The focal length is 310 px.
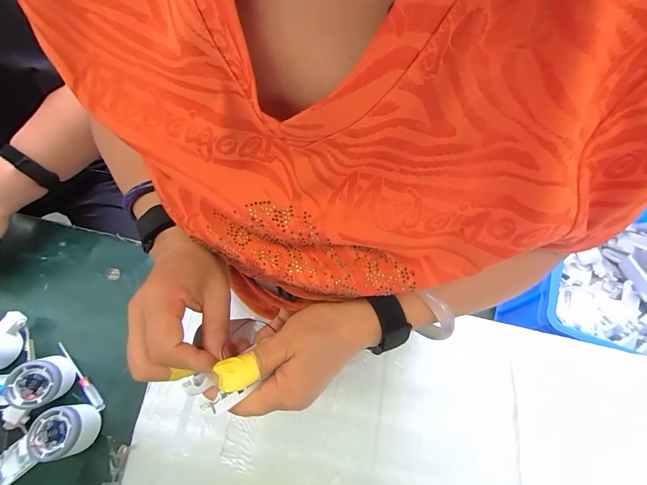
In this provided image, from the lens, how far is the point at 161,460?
1.319 feet

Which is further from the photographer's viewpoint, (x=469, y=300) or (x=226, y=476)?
(x=226, y=476)

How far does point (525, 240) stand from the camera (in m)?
0.160

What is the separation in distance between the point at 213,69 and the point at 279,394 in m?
0.206

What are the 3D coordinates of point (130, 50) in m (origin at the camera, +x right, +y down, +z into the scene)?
(-0.111, -0.110, 0.181)

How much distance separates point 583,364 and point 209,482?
1.747 ft

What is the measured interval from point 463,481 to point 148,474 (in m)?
0.395

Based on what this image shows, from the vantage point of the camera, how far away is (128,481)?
1.296 ft

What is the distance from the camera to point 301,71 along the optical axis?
160mm

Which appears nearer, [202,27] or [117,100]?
[202,27]

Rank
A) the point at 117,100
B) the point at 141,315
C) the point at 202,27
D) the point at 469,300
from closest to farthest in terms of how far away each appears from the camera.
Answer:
1. the point at 202,27
2. the point at 117,100
3. the point at 141,315
4. the point at 469,300

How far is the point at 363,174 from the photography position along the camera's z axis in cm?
18.2

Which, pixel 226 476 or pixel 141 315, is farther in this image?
pixel 226 476

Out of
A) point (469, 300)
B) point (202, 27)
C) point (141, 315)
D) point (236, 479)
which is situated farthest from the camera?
point (236, 479)

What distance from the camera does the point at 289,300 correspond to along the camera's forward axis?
35.2 centimetres

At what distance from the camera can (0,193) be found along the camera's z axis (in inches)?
17.83

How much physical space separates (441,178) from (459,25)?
0.068 m

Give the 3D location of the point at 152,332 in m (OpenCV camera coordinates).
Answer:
(-0.115, 0.060, 0.212)

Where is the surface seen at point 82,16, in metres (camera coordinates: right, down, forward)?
(-0.134, -0.125, 0.174)

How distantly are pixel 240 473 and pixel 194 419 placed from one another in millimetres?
90

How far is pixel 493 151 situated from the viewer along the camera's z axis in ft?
0.503

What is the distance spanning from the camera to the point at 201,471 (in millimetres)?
398

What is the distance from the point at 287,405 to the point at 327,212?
13.9cm
